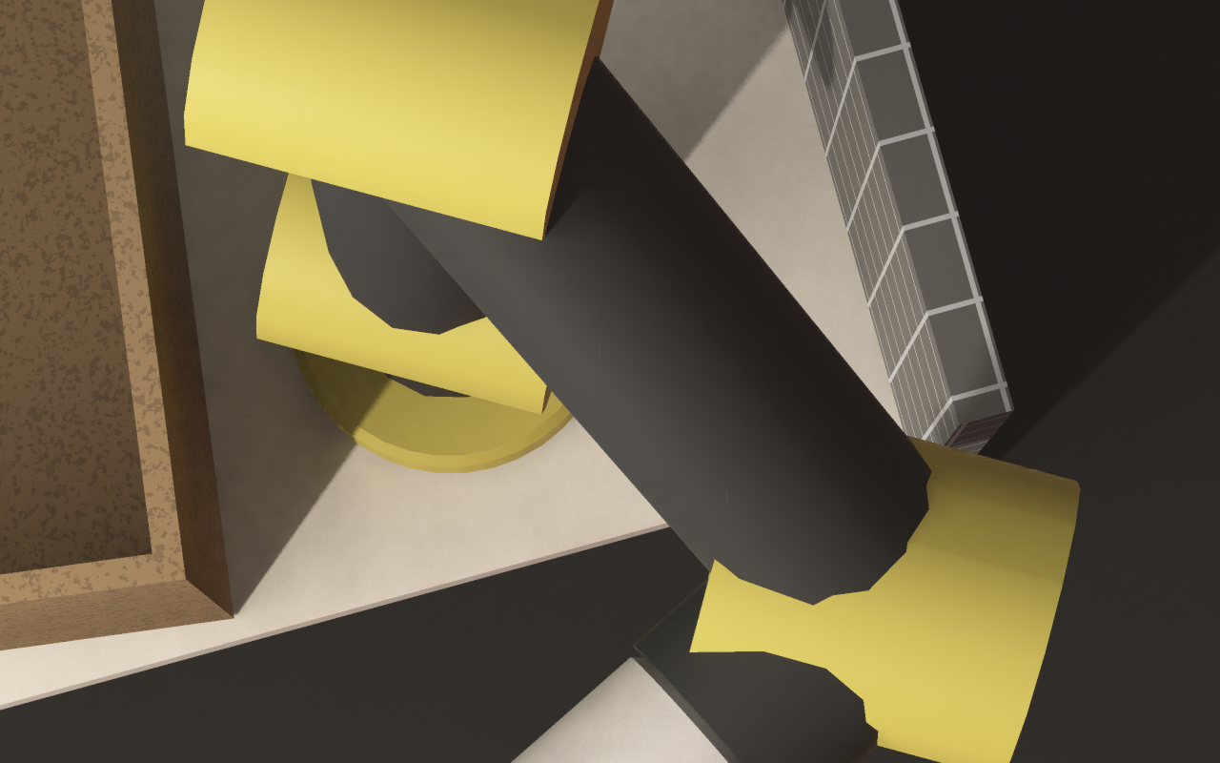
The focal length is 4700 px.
What's the depth of the surface at x=676, y=158 in this frame? Use feet.
It's about 4.5 feet away.
Is it the surface at x=362, y=399 or the surface at x=247, y=63 that's closer to the camera?
The surface at x=247, y=63 is nearer.
Could you estimate how far the surface at x=1066, y=526 is from the camera? Use feet.
Approximately 4.7 feet.
The surface at x=882, y=562 nearer to the lens than the surface at x=1006, y=129?
yes
Tell me how far into the scene the surface at x=817, y=272 sits, measured from the camera. Use feet.
Depth: 6.1 feet.
How far from the surface at x=1066, y=526 is the surface at x=362, y=399? Use feet.
The distance is about 1.5 feet.
